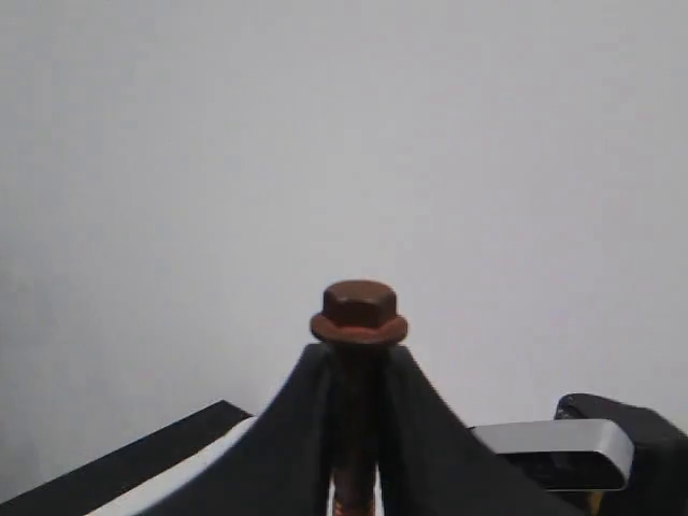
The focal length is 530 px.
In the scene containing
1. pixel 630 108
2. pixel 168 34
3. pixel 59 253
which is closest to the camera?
pixel 630 108

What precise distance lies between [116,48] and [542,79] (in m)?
0.534

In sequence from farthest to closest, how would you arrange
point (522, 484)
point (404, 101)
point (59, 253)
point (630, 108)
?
point (59, 253) > point (404, 101) > point (630, 108) > point (522, 484)

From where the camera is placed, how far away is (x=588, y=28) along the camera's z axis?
0.527m

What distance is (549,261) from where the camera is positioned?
56.9cm

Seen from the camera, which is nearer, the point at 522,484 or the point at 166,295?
the point at 522,484

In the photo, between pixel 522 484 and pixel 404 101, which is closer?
pixel 522 484

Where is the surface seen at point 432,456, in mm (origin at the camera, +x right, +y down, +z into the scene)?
(12, 31, 74)

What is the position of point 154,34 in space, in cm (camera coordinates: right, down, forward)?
(-24.4, -25.6, 68.5)

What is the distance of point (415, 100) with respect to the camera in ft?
1.937

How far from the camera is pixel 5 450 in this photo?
2.912ft

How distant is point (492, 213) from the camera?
0.580m

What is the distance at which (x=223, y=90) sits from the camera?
2.184 ft

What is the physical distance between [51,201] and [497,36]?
0.647 metres

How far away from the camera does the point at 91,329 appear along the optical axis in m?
0.792

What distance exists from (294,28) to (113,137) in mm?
298

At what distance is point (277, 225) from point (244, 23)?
24.7 centimetres

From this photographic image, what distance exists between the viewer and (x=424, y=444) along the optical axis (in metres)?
0.078

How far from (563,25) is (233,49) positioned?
1.225ft

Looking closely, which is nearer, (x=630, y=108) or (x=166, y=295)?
(x=630, y=108)

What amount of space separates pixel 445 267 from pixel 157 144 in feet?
1.344

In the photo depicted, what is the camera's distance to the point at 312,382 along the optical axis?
9.6cm

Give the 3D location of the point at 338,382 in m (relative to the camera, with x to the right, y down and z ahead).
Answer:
(-0.001, 0.029, 0.104)
